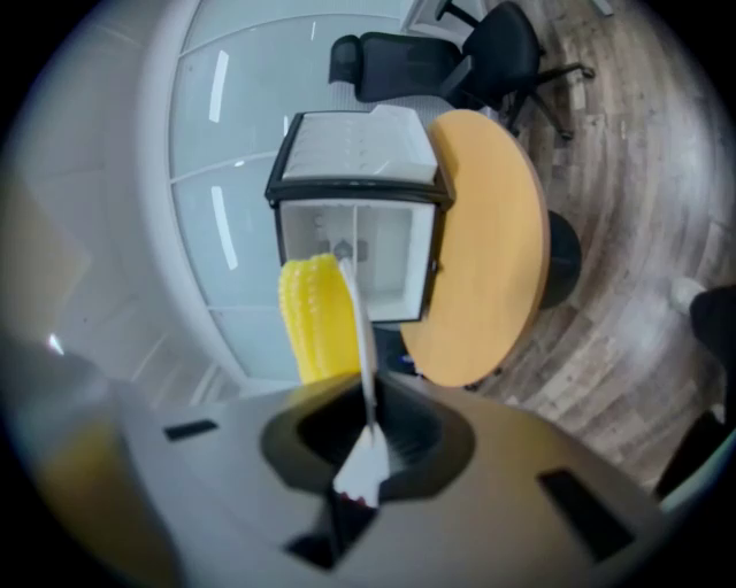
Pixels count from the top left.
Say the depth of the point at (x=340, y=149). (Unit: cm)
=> 38.9
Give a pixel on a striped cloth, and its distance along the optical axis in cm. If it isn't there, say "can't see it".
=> can't see it
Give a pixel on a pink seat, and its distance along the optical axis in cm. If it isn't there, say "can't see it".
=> can't see it
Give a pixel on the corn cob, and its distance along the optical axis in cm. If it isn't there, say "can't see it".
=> (x=313, y=317), 10.5 centimetres
